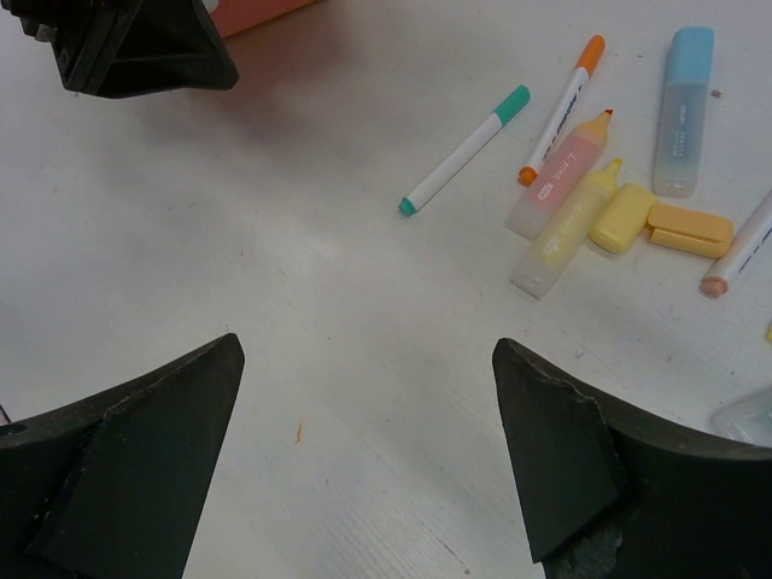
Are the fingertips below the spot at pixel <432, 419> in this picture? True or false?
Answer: false
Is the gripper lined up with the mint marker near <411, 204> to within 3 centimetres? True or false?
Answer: false
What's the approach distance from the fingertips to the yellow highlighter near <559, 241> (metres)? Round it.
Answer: 0.12 metres
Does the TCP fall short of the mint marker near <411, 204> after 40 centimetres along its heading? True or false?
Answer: false
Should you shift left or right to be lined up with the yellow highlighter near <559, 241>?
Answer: right
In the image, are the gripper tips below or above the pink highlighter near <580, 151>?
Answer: below
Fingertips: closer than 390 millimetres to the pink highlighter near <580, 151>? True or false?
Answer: true
